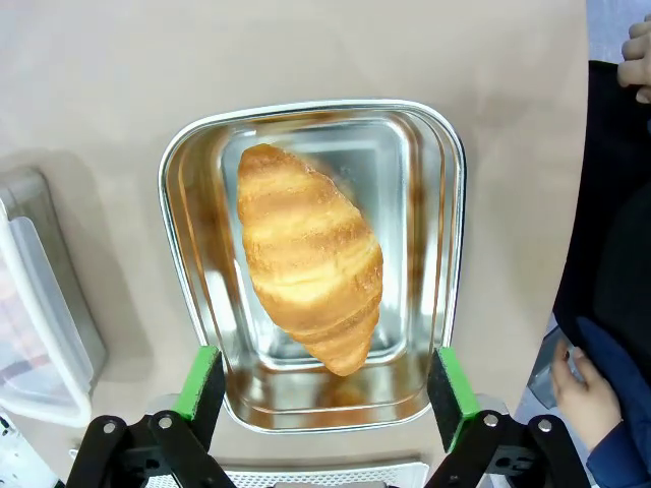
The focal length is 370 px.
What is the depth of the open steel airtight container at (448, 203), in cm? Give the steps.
Real size ~ 12.8 cm
Edge pixels: (178, 276), (461, 258)
Apparent size = sqrt((461 - 178)**2 + (276 - 258)**2) = 284 px
Depth = focal length * real size / apparent size = 370 * 12.8 / 284 = 16.7 cm
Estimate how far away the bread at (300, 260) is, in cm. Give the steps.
Real size ~ 6.7 cm
Edge pixels: (248, 271), (380, 245)
Apparent size = sqrt((380 - 248)**2 + (271 - 245)**2) = 135 px
Depth = focal length * real size / apparent size = 370 * 6.7 / 135 = 18.4 cm
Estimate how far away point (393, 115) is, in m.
0.18
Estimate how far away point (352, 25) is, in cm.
16.5
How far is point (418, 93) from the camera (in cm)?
18.1
